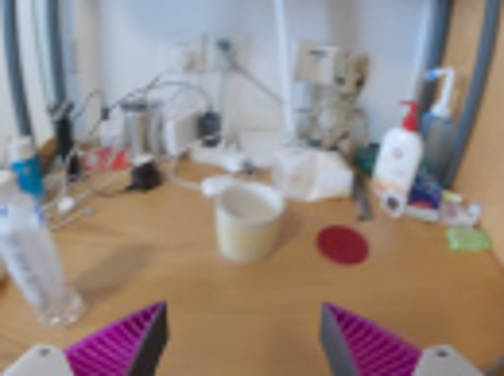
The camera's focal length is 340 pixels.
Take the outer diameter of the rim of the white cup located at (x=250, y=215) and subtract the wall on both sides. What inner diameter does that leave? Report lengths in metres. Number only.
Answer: 0.08
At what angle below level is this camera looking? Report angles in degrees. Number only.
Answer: 35
